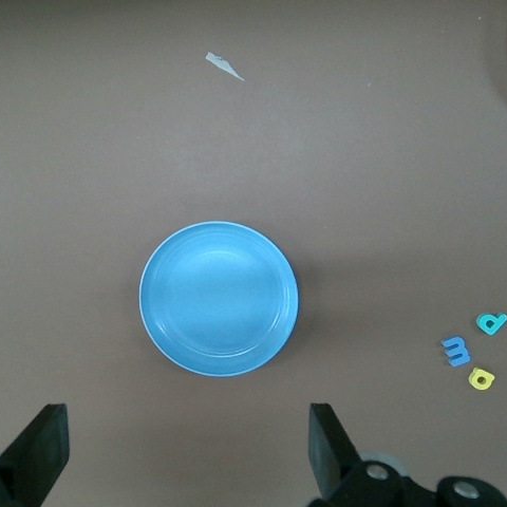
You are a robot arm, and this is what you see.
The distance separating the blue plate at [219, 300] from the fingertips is 36.2 cm.
